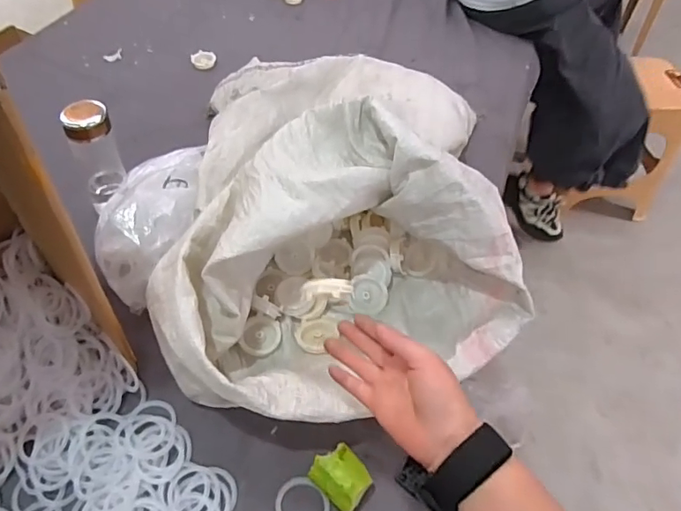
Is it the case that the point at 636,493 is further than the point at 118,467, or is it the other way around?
the point at 636,493

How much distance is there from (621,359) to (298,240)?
132.8cm

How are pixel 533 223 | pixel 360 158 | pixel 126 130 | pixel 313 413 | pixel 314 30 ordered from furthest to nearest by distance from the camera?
pixel 533 223 → pixel 314 30 → pixel 126 130 → pixel 360 158 → pixel 313 413

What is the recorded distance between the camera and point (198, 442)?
612 millimetres

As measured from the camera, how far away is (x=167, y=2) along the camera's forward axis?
133.5cm

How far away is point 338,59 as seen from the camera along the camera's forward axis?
3.330ft

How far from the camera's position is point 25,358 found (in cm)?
58.8

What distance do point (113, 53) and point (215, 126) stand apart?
0.54m

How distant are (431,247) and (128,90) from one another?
75.3cm

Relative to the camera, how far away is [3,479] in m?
0.56

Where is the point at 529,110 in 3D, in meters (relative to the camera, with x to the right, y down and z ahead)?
(0.557, -0.440, 1.545)

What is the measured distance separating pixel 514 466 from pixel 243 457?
350 mm

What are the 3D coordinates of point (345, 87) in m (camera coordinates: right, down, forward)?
(0.008, -0.336, 0.976)

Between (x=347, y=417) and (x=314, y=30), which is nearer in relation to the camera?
(x=347, y=417)

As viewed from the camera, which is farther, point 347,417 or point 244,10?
point 244,10

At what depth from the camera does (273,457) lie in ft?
2.02

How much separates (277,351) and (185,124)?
583 mm

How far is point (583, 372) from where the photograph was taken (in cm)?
144.2

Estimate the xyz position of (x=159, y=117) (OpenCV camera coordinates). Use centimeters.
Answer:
(-39.2, -29.9, 101.9)

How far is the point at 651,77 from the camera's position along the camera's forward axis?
1.77 metres

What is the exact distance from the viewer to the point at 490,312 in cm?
69.7

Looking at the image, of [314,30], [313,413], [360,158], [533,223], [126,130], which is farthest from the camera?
[533,223]

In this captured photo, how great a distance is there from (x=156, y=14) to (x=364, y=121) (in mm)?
971
